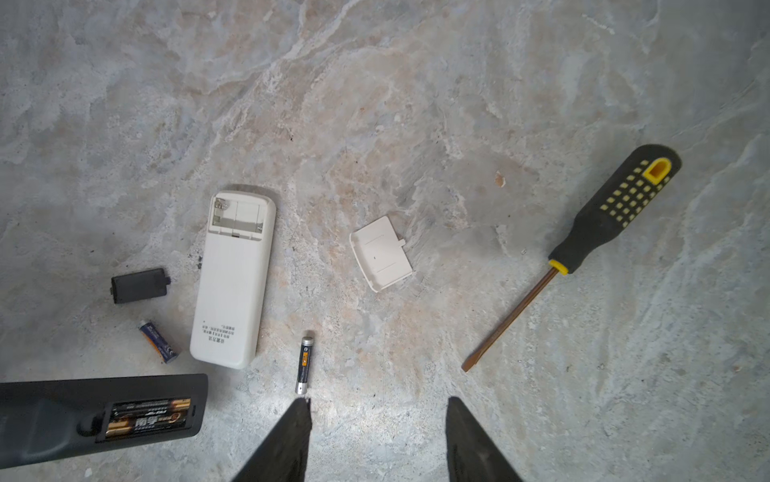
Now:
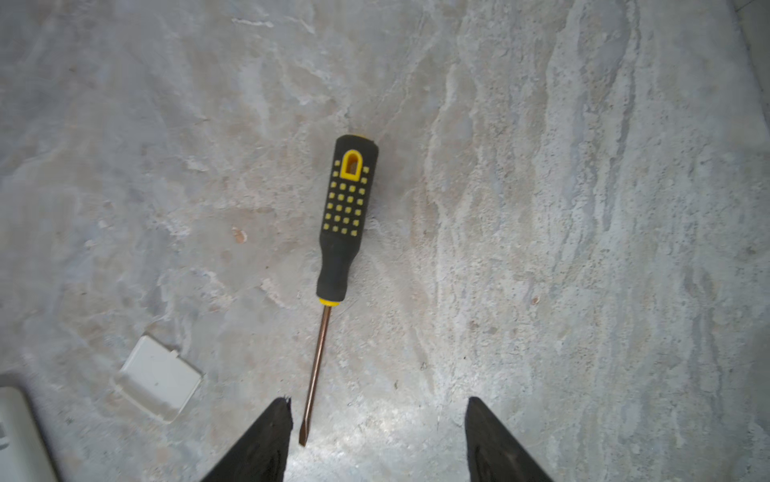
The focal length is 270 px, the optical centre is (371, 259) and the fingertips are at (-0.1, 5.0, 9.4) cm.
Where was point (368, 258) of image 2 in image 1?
[599, 252]
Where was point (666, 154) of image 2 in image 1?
out of view
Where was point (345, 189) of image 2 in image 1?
[640, 186]
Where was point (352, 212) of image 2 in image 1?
[635, 207]
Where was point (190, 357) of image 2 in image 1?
[410, 251]
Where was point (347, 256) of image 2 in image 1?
[602, 239]
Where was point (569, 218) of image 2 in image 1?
out of view
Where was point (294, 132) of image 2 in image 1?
[588, 123]
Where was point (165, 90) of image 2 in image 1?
[500, 43]
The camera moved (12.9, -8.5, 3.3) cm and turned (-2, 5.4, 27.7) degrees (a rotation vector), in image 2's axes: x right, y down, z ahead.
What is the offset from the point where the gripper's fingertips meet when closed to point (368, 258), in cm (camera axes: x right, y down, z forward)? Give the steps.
Match in image 1: (599, 252)
Lens distortion: small
With the camera's turn undone = (599, 252) rotated by (2, -5.4, -27.7) degrees = (532, 150)
Parallax in x = 532 − 368 = 164 px
Pixels from centre = 532 − 371 = 161 px
Depth = (focal length × move right − pixels from centre × move ahead) / parallax = (270 × 12.9 − 161 × 3.3) / 164 = (3483 − 531.3) / 164 = 2951.7 / 164 = 18.0 cm
Right of the camera = (x − centre x) × depth / focal length = (368 − 371) × 18.0 / 270 = -0.2 cm
Down from the camera = (y − centre y) × depth / focal length = (258 − 259) × 18.0 / 270 = -0.1 cm
From the fingertips = (right, down, depth) − fingertips = (-0.2, -0.1, 18.0) − (-0.1, 5.0, 9.4) = (-0.1, -5.1, 8.6) cm
Between the fingers? no
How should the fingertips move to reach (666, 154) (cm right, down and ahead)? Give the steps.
Match in image 1: out of view, so can't triangulate
Depth by eye ≈ 17.5 cm
Right of the camera ≈ 19.1 cm
Down from the camera ≈ -6.4 cm
From the fingertips = (right, down, depth) − fingertips = (19.1, -6.4, 17.5) − (-0.1, 5.0, 9.4) = (19.2, -11.4, 8.1) cm
Between the fingers? no
